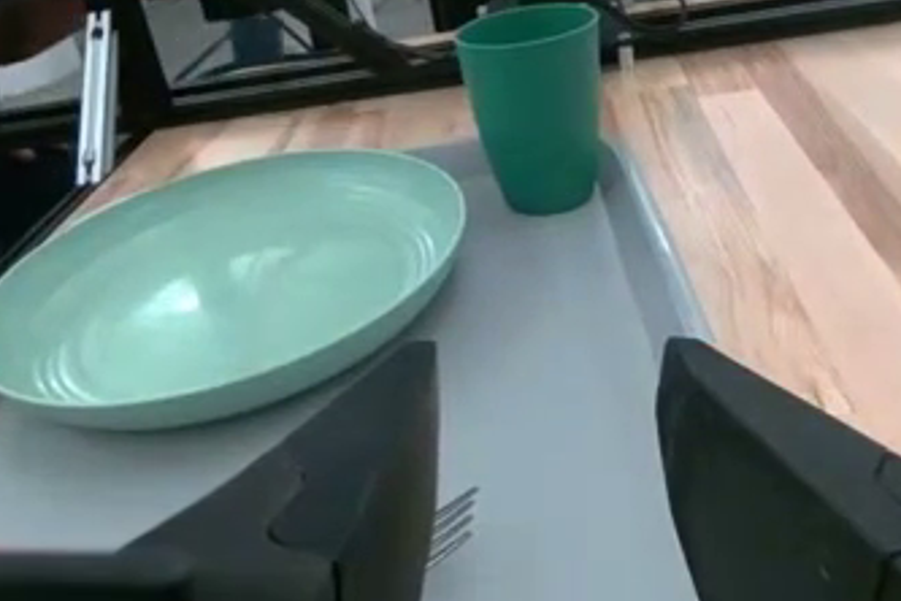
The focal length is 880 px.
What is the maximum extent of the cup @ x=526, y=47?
0.124 m
